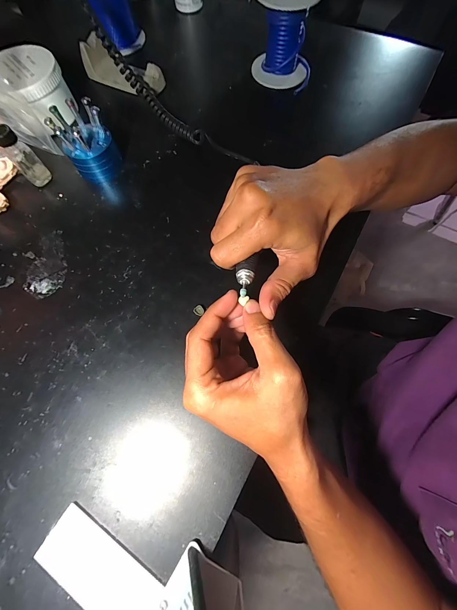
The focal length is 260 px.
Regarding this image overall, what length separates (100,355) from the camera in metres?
0.262

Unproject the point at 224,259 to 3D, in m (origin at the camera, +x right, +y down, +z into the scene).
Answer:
(-0.003, -0.037, 0.208)

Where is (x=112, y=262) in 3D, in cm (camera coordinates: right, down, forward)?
(-13.5, -4.9, 29.8)

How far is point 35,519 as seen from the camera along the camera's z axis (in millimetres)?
218

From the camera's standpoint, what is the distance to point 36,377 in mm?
257

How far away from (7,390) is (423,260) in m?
1.500

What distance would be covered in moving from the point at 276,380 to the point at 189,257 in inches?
7.16

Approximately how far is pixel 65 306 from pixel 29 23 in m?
0.596

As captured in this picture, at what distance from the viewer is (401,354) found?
444 mm

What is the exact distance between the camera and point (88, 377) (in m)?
0.255

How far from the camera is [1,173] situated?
324 millimetres

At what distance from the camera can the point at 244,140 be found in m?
0.514

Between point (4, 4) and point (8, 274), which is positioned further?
point (4, 4)

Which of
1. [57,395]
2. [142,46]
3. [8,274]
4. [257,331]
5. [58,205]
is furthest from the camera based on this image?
[142,46]

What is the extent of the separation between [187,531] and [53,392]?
0.575 feet

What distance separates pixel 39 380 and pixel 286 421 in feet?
0.794

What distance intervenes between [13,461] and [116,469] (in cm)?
9.7

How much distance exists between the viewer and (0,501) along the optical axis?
0.224 metres

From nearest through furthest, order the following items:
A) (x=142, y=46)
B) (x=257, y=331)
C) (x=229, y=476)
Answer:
1. (x=257, y=331)
2. (x=229, y=476)
3. (x=142, y=46)

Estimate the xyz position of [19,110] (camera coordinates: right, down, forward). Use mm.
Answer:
(-248, -231, 307)

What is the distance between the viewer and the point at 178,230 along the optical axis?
31.0 centimetres

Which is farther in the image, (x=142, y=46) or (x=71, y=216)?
(x=142, y=46)

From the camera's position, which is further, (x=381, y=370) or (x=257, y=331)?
(x=381, y=370)
